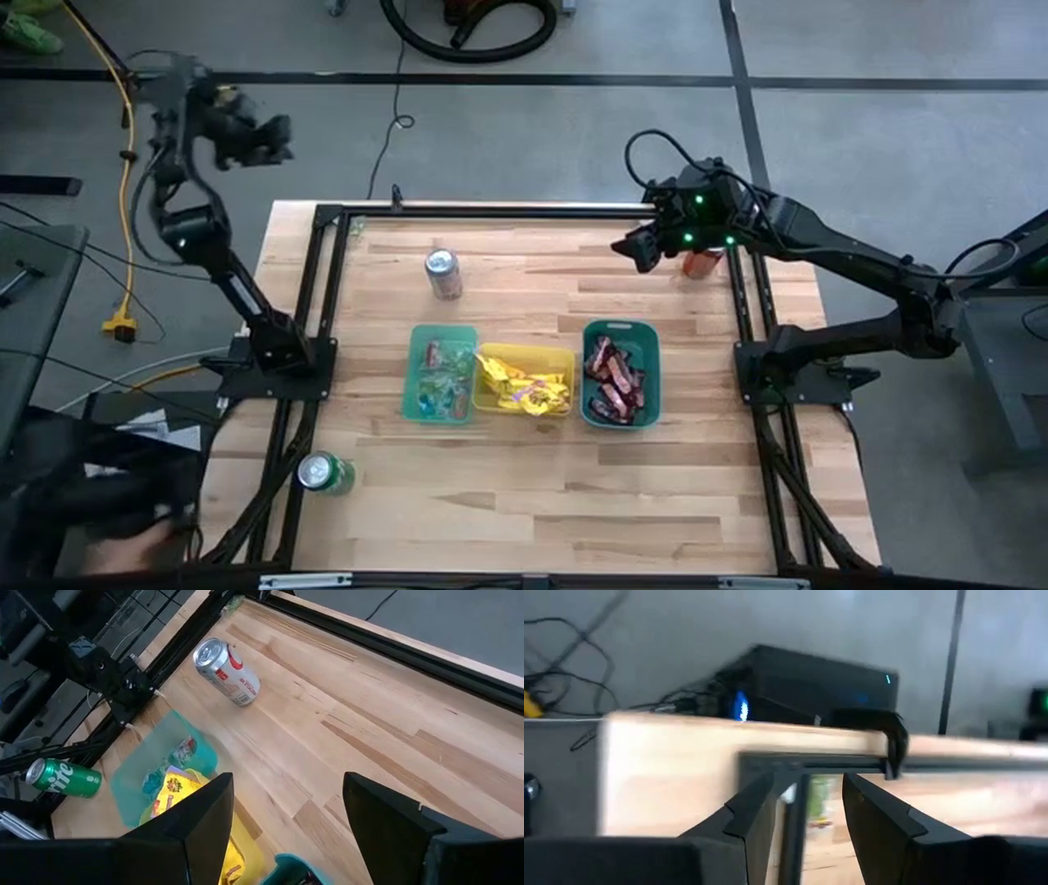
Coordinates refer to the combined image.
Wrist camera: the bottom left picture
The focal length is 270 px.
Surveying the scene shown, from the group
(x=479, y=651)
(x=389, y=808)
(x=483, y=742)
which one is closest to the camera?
(x=389, y=808)

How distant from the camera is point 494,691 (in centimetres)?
30.9

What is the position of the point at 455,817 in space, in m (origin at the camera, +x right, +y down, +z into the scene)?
(0.210, 0.088, 0.293)

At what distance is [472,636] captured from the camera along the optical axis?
3.965ft

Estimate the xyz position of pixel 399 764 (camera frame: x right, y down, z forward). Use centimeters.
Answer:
(17.1, 3.5, 33.9)

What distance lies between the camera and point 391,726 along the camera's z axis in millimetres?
362

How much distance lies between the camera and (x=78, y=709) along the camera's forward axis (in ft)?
9.306

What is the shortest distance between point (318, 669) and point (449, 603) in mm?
1332

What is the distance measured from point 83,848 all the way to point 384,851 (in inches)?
2.89

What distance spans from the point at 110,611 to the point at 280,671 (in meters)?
3.353

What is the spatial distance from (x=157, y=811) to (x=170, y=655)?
439 millimetres

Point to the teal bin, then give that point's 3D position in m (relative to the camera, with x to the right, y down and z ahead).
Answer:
(159, 766), at (-0.213, 0.057, 0.525)

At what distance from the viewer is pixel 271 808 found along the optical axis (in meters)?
0.398

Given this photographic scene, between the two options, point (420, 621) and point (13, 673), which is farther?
point (420, 621)

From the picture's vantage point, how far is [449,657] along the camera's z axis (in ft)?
1.165

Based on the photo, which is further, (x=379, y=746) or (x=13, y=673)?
(x=13, y=673)

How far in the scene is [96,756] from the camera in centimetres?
65.0

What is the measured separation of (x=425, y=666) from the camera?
360 mm

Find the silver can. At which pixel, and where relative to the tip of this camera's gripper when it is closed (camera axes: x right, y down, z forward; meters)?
(226, 668), offset (-0.074, -0.127, 0.304)
